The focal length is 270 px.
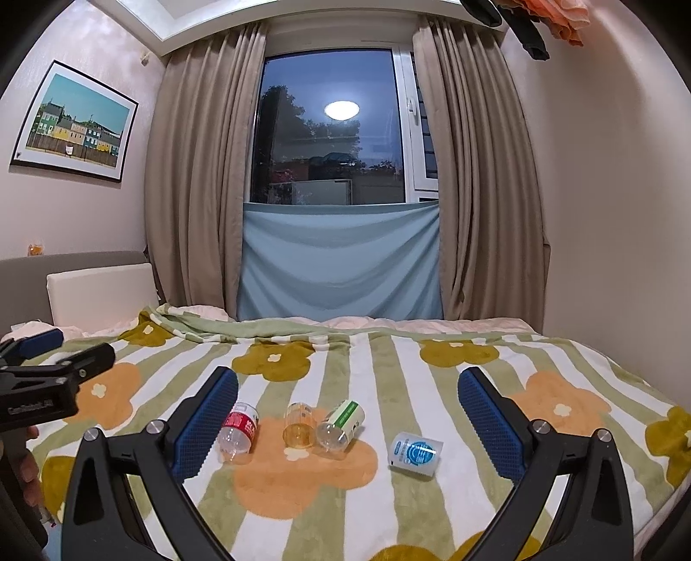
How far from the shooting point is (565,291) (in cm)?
98.3

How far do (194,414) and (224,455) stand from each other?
0.426 m

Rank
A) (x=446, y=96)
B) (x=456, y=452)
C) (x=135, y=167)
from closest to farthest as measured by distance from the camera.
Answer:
(x=456, y=452) → (x=446, y=96) → (x=135, y=167)

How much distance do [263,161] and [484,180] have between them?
4.245 feet

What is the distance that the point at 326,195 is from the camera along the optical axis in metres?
1.467

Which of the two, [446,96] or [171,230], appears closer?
[446,96]

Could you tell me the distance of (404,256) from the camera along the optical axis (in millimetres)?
1368

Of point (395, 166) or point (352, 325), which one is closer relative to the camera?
point (352, 325)

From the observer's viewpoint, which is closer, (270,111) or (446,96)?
(446,96)

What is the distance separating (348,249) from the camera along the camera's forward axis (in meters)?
1.368

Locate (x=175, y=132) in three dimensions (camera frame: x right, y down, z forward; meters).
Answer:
(-1.103, -1.024, 1.225)

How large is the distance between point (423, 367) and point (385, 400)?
172 millimetres

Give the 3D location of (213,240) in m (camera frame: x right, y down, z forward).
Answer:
(-0.697, -0.263, 1.260)

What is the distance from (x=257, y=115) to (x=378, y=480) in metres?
1.941

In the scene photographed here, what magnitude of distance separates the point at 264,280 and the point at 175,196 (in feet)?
2.608

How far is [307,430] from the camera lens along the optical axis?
419 millimetres

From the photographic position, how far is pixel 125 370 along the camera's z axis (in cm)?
55.4

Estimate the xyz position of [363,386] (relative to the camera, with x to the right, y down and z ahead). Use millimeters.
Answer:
(43, 228, 597)

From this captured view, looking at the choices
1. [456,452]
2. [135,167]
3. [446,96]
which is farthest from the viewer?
[135,167]

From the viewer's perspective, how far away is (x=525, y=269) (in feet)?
3.952

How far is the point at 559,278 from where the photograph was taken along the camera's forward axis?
102.5cm

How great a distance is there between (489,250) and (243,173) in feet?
4.602

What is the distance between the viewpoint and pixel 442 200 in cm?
121.7
